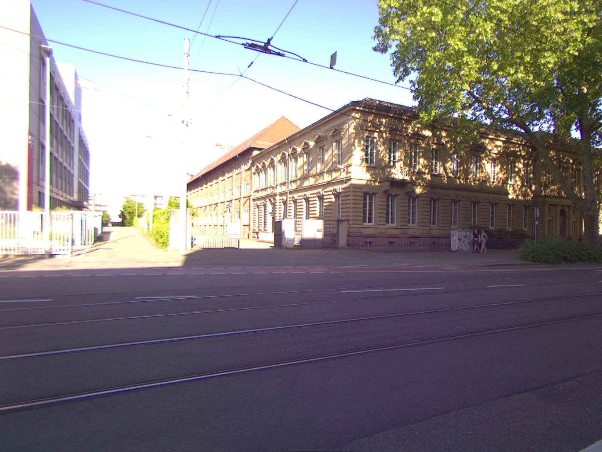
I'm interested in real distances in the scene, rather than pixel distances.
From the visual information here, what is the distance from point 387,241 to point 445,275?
1698 centimetres

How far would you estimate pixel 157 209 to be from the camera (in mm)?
33773

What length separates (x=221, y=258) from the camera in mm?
17310

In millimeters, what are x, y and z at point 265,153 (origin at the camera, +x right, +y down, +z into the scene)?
(-4192, -8213, 44163)

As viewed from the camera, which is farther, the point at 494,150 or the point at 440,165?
the point at 494,150

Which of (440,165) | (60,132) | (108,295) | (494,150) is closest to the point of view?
(108,295)

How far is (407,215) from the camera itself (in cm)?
3190

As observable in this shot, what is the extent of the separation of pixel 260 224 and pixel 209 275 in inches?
1340

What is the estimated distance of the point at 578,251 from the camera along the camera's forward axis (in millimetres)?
20726

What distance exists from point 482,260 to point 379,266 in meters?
6.91

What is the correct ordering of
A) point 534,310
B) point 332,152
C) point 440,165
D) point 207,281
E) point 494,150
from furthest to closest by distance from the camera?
point 494,150 → point 440,165 → point 332,152 → point 207,281 → point 534,310

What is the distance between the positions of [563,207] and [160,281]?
140ft

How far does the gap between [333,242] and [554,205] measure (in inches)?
996

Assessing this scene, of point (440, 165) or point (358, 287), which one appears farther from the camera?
point (440, 165)

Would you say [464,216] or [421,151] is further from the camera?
[464,216]

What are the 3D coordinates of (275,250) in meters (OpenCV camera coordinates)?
(-1.51, 1.39, 22.22)

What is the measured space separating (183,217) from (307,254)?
7521mm

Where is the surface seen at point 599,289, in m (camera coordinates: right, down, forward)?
(8.12, 1.65, 9.64)

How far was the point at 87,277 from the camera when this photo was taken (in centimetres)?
1068

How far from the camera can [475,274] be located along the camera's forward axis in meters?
12.5

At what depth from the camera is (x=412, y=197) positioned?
30448 mm

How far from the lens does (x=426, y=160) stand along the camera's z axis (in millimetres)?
30255

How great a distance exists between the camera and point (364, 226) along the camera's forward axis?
27.9 meters
